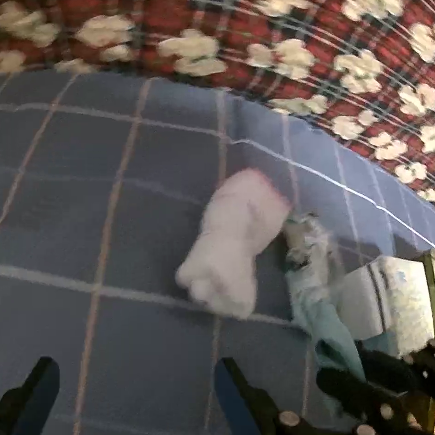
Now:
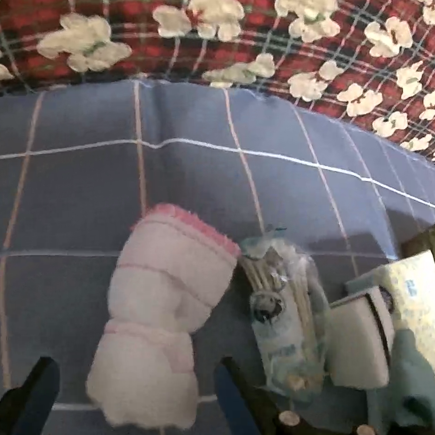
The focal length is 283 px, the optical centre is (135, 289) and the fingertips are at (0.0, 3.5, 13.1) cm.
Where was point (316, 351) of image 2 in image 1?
[330, 296]
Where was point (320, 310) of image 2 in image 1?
[335, 276]
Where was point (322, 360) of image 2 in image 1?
[333, 307]
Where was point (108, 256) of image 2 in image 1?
[195, 203]
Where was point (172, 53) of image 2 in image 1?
[253, 79]
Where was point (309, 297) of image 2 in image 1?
[328, 258]
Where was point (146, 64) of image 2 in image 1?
[232, 81]
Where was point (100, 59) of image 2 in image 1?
[200, 68]
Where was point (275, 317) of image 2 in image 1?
[303, 267]
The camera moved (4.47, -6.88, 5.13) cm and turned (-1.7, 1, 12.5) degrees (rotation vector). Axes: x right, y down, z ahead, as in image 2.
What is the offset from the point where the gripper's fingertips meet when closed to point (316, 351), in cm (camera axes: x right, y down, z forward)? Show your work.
Match in image 1: (330, 296)
Lens distortion: too large to triangulate
Depth by eye ≈ 13.7 cm
Right of the camera ≈ 10.5 cm
Down from the camera ≈ 3.6 cm
From the fingertips = (right, down, depth) - fingertips = (10.5, 3.6, 13.7) - (0.0, 3.5, 13.1) = (10.5, 0.1, 0.6) cm
Between the fingers? no
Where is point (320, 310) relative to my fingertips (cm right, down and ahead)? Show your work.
Match in image 1: (335, 276)
Lens distortion: too large to triangulate
Depth by eye ≈ 14.6 cm
Right of the camera ≈ 11.3 cm
Down from the camera ≈ 1.3 cm
From the fingertips = (right, down, depth) - fingertips = (11.3, 1.3, 14.6) - (0.0, 3.5, 13.1) = (11.3, -2.2, 1.5) cm
Between the fingers? no
